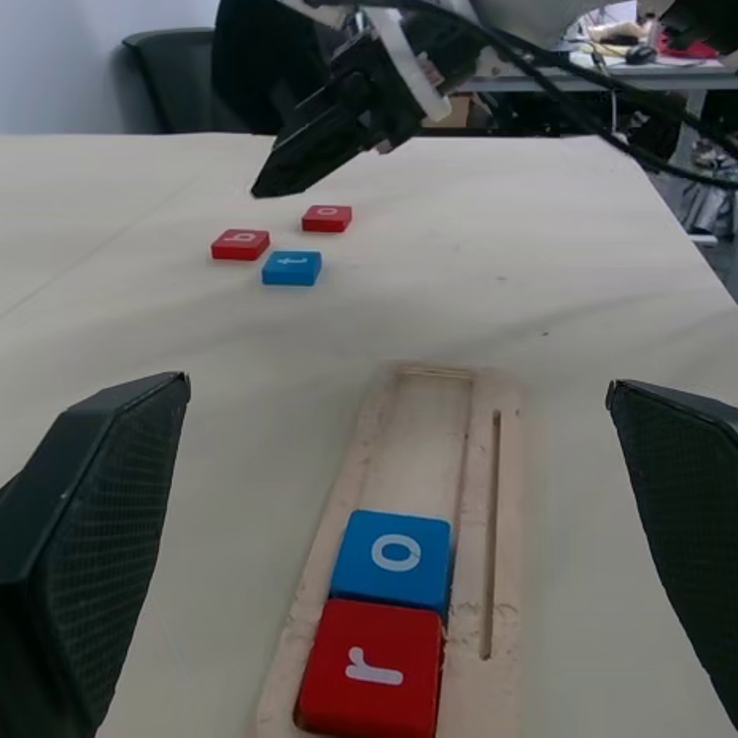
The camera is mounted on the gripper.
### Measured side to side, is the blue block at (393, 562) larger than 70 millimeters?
No

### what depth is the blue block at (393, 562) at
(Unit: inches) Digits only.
6.5

